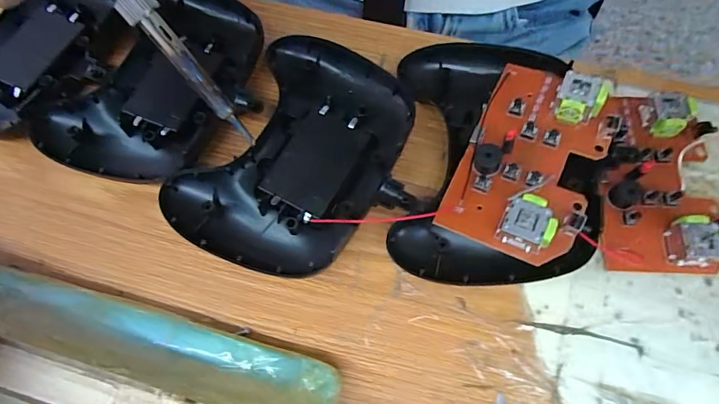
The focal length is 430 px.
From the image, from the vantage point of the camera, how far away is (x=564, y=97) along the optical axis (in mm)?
187

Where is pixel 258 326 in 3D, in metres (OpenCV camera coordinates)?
(-0.046, 0.057, 0.193)

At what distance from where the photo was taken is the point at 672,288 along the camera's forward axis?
0.191 meters

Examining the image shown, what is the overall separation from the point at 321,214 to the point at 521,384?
0.371 ft

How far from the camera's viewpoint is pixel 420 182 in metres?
0.217

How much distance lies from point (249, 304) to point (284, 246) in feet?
0.101

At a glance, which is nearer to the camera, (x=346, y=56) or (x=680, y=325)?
(x=680, y=325)

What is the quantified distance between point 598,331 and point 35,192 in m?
0.285

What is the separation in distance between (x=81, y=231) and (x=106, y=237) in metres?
0.014

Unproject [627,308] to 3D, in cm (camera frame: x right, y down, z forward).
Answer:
(11.9, 4.7, 18.9)

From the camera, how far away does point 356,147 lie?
211mm

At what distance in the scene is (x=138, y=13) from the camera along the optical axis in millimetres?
149

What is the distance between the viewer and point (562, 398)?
177 mm

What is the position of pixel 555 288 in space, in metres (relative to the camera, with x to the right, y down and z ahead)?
(0.089, 0.039, 0.193)

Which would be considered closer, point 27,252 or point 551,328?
point 551,328

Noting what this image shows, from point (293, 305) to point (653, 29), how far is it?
131.6 cm

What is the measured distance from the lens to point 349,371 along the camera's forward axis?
0.609 feet

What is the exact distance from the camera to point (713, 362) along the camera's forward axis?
0.588 feet

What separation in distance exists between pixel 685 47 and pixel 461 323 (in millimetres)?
1283

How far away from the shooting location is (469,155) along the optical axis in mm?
195

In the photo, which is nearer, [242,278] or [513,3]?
[242,278]

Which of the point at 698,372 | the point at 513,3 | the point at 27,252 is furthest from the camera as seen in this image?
the point at 513,3

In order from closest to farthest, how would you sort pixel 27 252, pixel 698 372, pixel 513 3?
1. pixel 698 372
2. pixel 27 252
3. pixel 513 3
